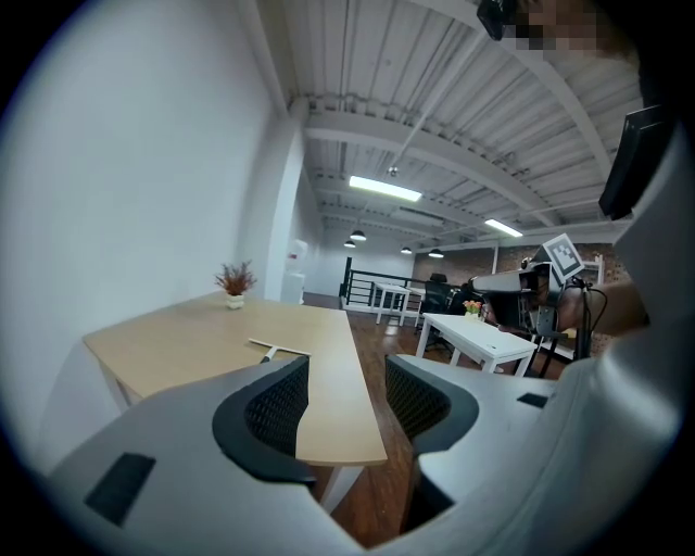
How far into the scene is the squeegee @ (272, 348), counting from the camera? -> Roughly 52.8 centimetres.
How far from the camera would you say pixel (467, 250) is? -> Roughly 507.9 centimetres.
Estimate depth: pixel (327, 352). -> Roughly 61.5 centimetres.
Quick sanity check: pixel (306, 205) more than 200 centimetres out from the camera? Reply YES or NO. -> YES.
